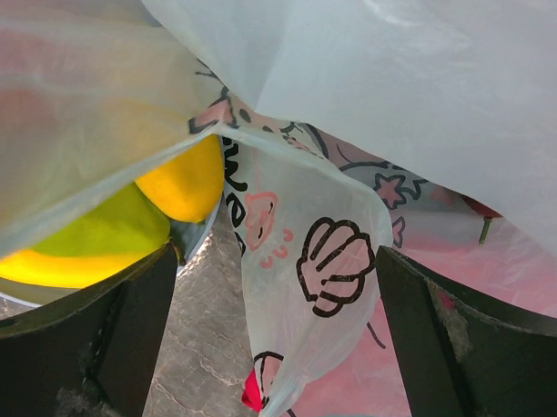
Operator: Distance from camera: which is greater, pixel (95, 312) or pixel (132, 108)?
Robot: pixel (132, 108)
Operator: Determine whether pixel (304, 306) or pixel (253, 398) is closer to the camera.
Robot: pixel (304, 306)
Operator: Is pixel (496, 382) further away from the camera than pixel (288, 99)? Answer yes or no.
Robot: No
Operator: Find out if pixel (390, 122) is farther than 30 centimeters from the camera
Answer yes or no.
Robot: No
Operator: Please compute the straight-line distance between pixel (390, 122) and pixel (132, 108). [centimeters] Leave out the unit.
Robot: 12.5
